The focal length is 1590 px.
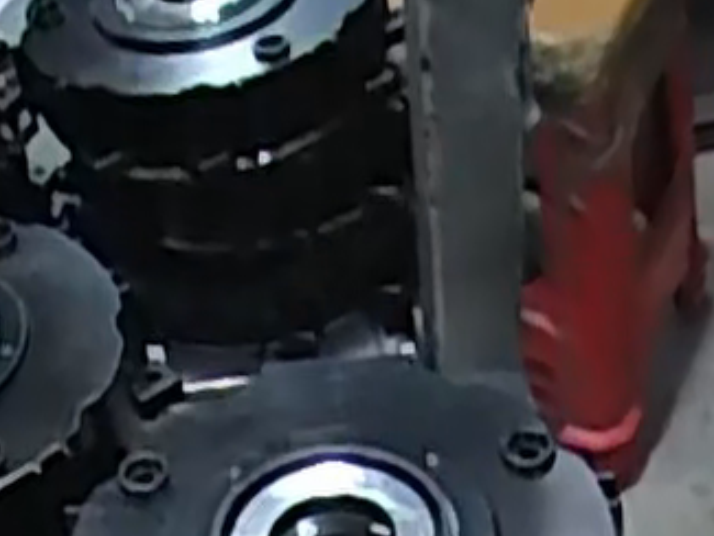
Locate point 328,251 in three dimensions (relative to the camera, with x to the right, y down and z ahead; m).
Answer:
(-0.014, -0.008, 0.777)

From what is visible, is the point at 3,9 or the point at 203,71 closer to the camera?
the point at 203,71

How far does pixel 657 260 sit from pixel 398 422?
1361 mm

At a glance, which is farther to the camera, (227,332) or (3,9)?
(3,9)

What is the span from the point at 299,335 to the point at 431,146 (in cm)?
14.8

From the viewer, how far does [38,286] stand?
23.65 inches

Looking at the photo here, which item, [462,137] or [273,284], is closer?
[462,137]

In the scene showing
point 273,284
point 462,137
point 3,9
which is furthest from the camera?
point 3,9

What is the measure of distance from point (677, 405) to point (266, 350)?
3.753ft

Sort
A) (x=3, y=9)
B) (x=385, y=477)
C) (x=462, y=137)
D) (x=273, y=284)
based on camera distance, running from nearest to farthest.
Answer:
(x=385, y=477) < (x=462, y=137) < (x=273, y=284) < (x=3, y=9)

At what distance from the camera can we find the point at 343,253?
0.781m

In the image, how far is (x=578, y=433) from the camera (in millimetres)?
1717

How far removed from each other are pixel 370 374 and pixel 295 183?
227 millimetres

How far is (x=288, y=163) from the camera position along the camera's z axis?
2.451 feet

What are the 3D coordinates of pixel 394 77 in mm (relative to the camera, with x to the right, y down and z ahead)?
(17, -88, 750)

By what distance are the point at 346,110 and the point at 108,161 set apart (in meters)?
0.113

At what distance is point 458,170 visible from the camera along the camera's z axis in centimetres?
67.2

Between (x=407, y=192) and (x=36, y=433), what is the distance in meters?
0.280

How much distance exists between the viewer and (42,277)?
607 mm

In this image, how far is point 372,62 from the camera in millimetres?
745

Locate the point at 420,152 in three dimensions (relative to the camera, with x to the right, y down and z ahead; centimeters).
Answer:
(2.6, -4.8, 66.9)

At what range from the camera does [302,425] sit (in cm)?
52.2

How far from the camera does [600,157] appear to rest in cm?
159.3
